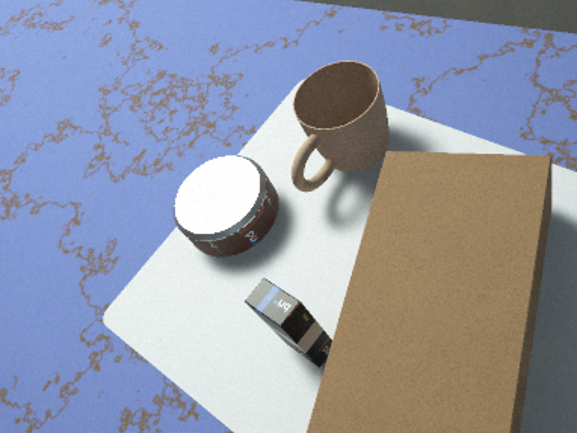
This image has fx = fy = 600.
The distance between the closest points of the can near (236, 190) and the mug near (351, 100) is 26 mm.
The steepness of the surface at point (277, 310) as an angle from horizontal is 1 deg.
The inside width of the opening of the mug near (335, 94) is 68 mm.
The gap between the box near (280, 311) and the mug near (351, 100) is 100 mm.
